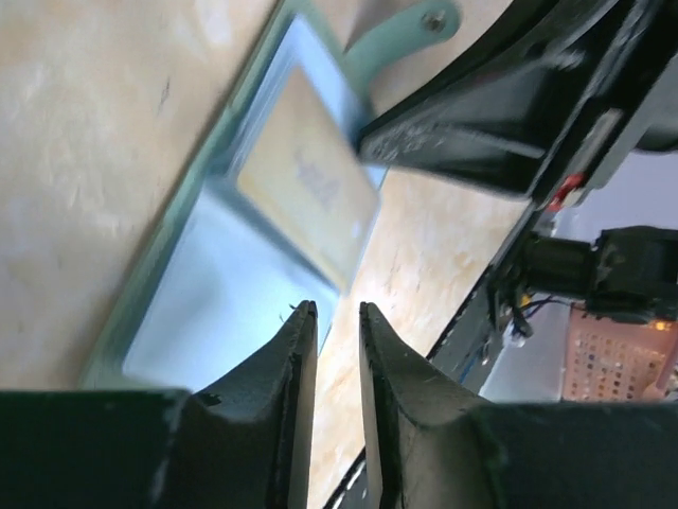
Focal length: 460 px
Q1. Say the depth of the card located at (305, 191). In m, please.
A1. Around 0.180 m

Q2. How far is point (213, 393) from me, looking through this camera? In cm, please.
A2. Around 7.7 cm

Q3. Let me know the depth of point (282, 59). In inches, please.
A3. Around 6.4 in

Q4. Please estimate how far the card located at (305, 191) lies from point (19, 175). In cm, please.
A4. Around 9.5 cm

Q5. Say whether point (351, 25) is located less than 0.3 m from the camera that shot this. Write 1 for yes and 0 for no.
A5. 1

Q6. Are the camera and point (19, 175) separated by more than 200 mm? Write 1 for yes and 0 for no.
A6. 0

